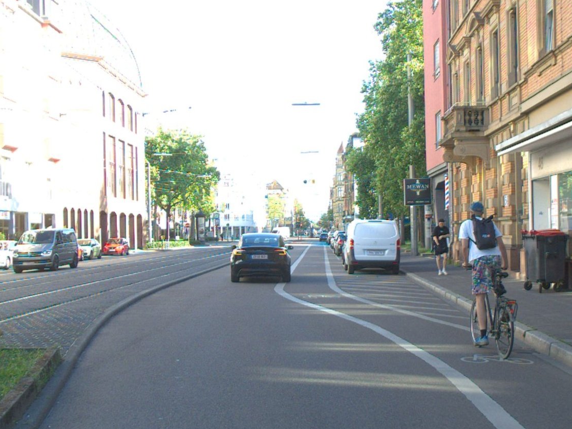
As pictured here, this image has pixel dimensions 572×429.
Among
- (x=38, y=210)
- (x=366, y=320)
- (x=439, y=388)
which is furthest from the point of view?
(x=38, y=210)

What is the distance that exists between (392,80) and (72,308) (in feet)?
120

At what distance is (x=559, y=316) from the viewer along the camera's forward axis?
14060 mm

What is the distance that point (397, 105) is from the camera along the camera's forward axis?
50.0 meters

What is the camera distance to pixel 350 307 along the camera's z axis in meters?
17.6

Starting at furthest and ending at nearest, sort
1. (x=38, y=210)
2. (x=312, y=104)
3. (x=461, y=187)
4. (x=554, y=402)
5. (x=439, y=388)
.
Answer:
(x=38, y=210), (x=312, y=104), (x=461, y=187), (x=439, y=388), (x=554, y=402)

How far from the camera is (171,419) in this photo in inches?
276

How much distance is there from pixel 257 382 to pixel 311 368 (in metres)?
1.16

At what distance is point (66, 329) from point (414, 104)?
124 ft

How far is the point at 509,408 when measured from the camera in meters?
7.44

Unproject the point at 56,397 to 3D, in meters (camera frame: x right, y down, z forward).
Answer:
(-2.09, 1.59, 7.53)

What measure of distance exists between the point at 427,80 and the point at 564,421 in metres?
34.2

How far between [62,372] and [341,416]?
342 centimetres

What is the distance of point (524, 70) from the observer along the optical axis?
2264cm

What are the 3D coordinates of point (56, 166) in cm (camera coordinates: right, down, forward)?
(-1665, -334, 6035)

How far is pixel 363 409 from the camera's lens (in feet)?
24.0

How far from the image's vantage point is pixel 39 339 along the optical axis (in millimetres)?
11579

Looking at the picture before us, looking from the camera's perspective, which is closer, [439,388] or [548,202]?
[439,388]

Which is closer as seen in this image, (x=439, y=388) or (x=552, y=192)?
(x=439, y=388)

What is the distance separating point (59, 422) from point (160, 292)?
49.2 feet

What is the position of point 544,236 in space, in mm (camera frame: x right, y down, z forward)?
(5770, 470, 18342)

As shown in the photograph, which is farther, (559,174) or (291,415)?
(559,174)

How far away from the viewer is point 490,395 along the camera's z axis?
26.5 ft
